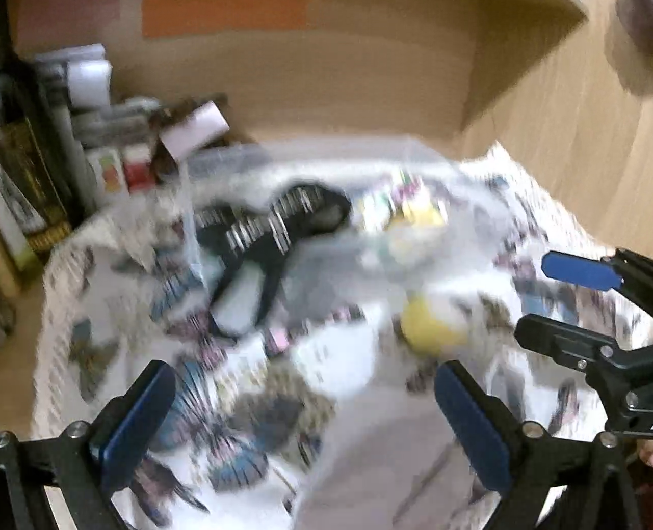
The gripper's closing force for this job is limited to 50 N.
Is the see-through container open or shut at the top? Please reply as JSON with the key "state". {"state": "open"}
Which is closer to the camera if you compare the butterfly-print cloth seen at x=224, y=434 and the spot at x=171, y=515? the spot at x=171, y=515
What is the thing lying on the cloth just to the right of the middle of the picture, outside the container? It is a small, rounded yellow object, too blurry to identify for certain.
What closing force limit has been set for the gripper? 50 N
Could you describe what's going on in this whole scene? Dark gripper jaws with blue pads reach in over a white cloth printed with butterflies and edged with lace. A clear plastic container on the cloth has a black item with white lettering hanging over its side and some colourful things inside. Various small items are crowded together at the back left, against a wooden surface.
